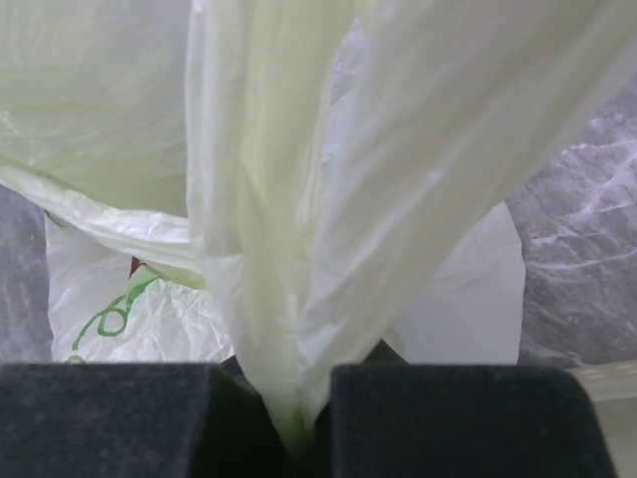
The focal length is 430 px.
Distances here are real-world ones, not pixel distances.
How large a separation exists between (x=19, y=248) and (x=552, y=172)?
0.397m

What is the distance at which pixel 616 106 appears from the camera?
0.212 metres

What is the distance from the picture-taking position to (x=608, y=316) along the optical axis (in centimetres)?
20.4

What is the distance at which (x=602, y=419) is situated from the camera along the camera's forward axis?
0.198 metres

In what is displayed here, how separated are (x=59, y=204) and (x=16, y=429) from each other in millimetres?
162

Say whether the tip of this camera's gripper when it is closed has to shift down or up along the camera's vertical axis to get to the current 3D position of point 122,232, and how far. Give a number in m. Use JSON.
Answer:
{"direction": "up", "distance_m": 0.020}

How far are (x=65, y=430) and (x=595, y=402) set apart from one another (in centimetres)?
23.5

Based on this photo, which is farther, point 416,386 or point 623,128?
point 623,128

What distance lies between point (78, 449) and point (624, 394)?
239 millimetres

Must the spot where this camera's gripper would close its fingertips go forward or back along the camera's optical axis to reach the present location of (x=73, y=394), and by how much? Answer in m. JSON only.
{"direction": "back", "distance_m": 0.116}

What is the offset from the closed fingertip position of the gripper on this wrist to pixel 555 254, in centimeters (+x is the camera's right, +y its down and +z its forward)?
(11.9, -1.0, 6.7)

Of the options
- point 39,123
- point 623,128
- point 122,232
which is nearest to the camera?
point 122,232

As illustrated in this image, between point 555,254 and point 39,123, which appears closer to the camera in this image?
point 39,123

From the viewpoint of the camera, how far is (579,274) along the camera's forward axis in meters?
0.211

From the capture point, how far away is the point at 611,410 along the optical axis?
0.644 ft

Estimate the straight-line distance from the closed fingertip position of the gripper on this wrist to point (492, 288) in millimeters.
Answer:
116

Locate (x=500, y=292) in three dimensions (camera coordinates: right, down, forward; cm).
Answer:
(9.6, 2.8, 22.3)

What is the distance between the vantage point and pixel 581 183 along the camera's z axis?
0.705ft

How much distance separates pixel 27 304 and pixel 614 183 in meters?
0.415

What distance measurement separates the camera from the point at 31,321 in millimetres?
350

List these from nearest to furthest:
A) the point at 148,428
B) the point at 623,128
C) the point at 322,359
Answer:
1. the point at 148,428
2. the point at 322,359
3. the point at 623,128

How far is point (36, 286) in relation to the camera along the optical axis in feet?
1.156

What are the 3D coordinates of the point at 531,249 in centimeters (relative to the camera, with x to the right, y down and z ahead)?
(11.3, 0.6, 22.0)

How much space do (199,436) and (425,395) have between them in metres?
0.017

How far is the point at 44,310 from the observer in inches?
13.61

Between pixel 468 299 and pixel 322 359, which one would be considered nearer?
pixel 322 359

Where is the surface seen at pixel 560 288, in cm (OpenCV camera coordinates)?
(12.4, 2.5, 21.3)
